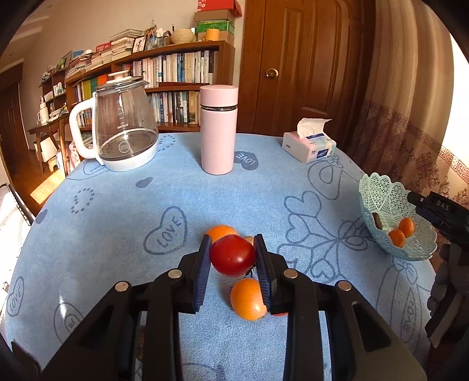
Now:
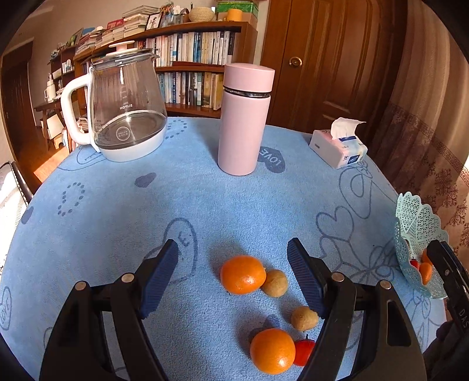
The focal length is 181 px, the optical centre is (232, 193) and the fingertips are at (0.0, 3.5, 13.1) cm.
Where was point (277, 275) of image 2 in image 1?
[251, 241]
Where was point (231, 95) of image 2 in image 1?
[206, 111]
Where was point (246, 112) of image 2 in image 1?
[219, 124]
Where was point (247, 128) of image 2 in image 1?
[221, 137]
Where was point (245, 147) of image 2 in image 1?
[222, 152]
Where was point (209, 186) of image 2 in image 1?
[195, 183]
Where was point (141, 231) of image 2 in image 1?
[143, 218]
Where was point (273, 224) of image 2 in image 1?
[246, 206]
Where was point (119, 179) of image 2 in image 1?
[122, 183]
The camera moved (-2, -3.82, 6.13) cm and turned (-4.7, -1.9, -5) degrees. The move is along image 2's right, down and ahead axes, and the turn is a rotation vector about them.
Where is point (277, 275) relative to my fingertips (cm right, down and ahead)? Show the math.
Match in image 1: (251, 241)
Lens distortion: too large to triangulate
Depth ≈ 15.4 cm
Right of the camera ≈ 4.2 cm
Down from the camera ≈ 7.8 cm
From the fingertips = (right, down, depth) − fingertips = (4.2, 7.8, 15.4) − (0.0, 3.5, 13.1) = (4.2, 4.3, 2.3) cm
Between the fingers? no
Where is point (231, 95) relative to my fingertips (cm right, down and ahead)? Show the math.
Match in image 1: (206, 111)
Lens distortion: too large to triangulate
Depth ≈ 19.8 cm
Right of the camera ≈ -0.2 cm
Down from the camera ≈ -11.9 cm
From the fingertips = (right, down, depth) − fingertips = (-0.2, -11.9, 19.8) − (0.0, 3.5, 13.1) = (-0.2, -15.4, 6.7) cm
Between the fingers? no
